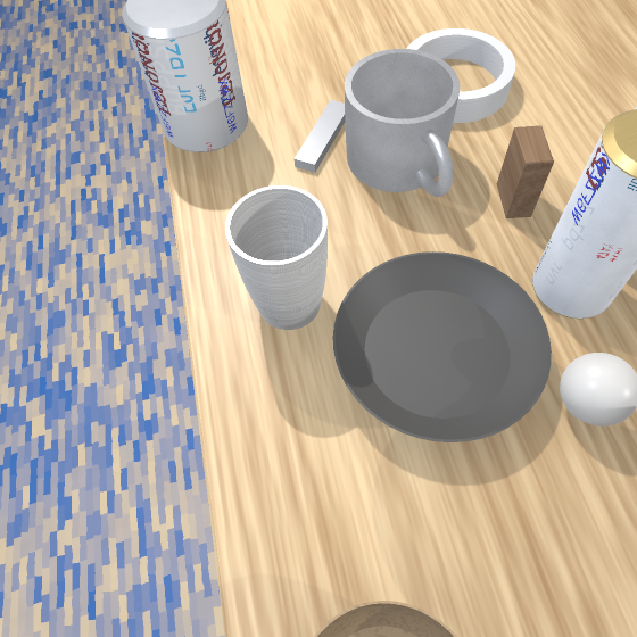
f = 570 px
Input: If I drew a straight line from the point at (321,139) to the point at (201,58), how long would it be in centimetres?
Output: 11.2
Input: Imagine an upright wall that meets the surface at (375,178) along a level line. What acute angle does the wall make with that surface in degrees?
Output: 2
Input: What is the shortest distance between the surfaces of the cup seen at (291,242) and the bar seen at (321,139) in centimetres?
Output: 10.1
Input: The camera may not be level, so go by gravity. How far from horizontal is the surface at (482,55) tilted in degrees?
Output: 90
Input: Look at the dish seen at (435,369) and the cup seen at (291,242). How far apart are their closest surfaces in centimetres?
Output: 1.4
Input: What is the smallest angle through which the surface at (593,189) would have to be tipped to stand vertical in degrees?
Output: 0
